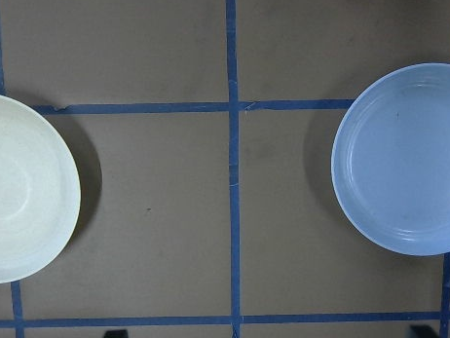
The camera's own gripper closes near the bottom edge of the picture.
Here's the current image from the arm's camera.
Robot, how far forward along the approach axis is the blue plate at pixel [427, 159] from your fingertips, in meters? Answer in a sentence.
Measured along the approach axis, the fingertips are short of the blue plate at pixel [427, 159] by 0.335 m.
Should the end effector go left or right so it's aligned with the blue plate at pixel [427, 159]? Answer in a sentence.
From the hand's current position, the blue plate at pixel [427, 159] is to the right.
